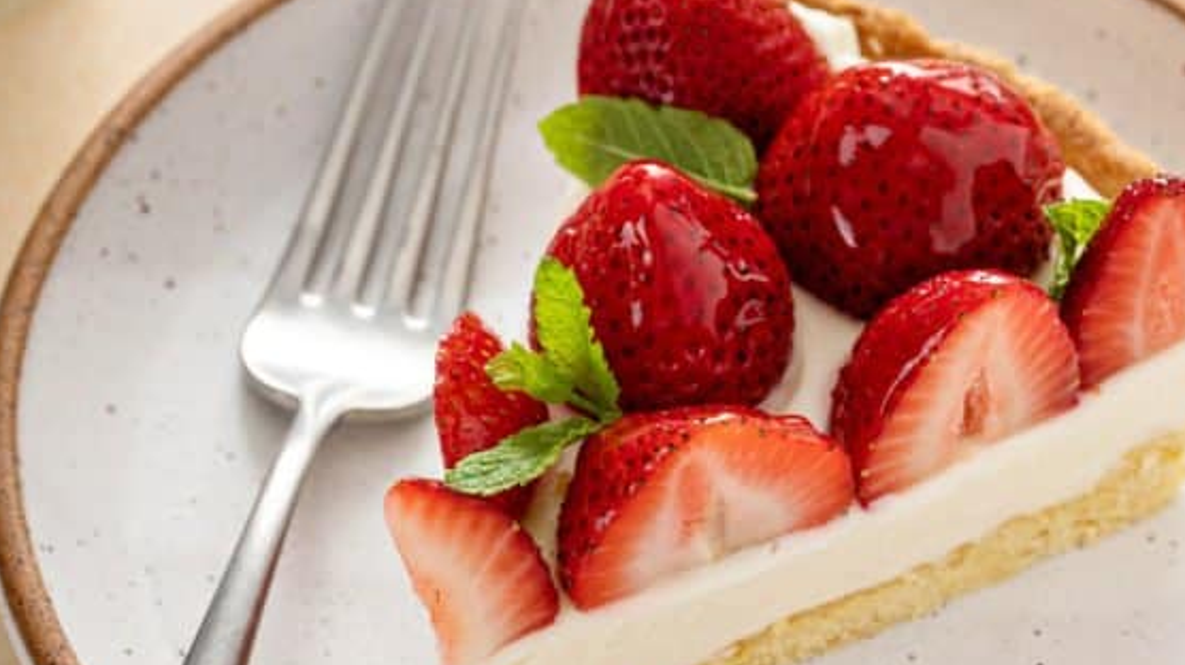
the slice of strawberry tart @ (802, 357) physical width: 8 cm
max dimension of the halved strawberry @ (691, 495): 3 cm
